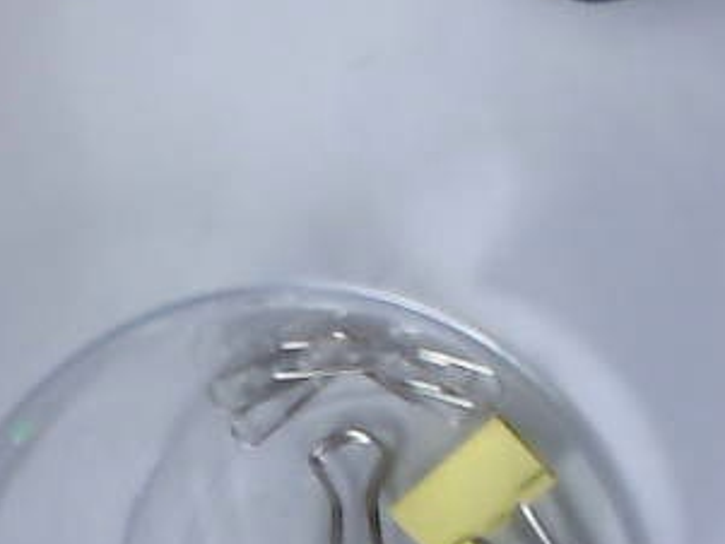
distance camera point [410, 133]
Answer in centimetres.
~20.8 centimeters
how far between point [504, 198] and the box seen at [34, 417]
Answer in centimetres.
~9.9 centimeters
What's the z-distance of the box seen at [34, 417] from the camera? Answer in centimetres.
~21.8 centimeters
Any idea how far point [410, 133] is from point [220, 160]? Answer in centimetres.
~3.8 centimeters
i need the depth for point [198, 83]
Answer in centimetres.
~21.8 centimeters
